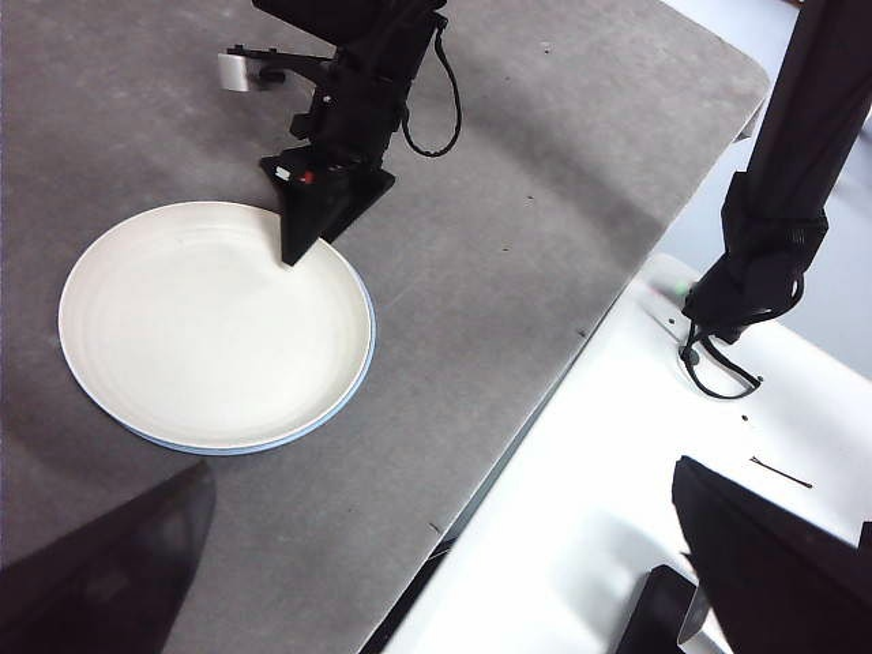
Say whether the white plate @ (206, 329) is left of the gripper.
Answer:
yes
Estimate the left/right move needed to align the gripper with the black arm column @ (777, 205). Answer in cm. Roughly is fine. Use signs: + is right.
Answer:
25
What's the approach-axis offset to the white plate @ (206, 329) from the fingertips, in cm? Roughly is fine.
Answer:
32
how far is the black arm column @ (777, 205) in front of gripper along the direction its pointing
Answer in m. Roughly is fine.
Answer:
0.37
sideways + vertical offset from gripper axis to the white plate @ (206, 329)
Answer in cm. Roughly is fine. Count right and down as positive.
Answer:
-18, 9
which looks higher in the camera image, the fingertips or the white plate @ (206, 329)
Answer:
the white plate @ (206, 329)
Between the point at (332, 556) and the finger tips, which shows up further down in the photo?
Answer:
the point at (332, 556)
